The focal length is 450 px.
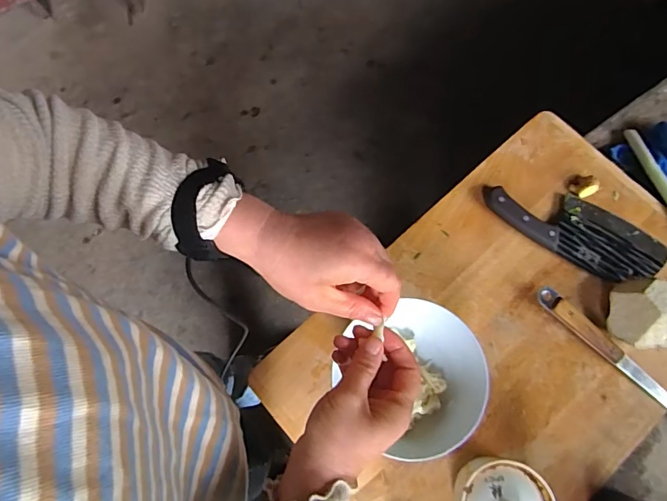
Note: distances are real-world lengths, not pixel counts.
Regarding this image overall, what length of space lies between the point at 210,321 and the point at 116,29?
3.644ft

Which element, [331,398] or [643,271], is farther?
[643,271]

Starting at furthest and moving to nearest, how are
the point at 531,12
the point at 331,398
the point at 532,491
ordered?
the point at 531,12 → the point at 532,491 → the point at 331,398

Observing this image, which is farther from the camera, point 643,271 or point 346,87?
point 346,87

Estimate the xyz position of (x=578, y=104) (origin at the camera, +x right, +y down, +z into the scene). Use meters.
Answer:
(0.701, -0.418, 1.276)

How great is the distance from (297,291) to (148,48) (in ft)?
5.073

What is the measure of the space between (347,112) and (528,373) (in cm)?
108.9

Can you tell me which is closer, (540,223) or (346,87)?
(540,223)

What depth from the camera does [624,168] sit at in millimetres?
658

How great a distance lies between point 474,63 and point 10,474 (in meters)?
1.558

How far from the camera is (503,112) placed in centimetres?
135.4

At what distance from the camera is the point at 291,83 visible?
148.6cm

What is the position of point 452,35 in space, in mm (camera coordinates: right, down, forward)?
(403, -726, 1513)

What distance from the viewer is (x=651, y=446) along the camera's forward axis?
1.837 ft

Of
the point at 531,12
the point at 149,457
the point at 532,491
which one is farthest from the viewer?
the point at 531,12

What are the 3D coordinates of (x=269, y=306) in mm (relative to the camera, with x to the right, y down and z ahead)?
(-179, 158, 1260)

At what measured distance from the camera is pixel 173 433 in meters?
0.312

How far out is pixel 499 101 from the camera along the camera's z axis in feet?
4.467

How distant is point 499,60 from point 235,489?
146.6 cm

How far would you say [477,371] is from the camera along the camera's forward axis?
509 millimetres

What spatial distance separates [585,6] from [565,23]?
0.080m

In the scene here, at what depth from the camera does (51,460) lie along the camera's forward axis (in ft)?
0.650

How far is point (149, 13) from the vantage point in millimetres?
1567
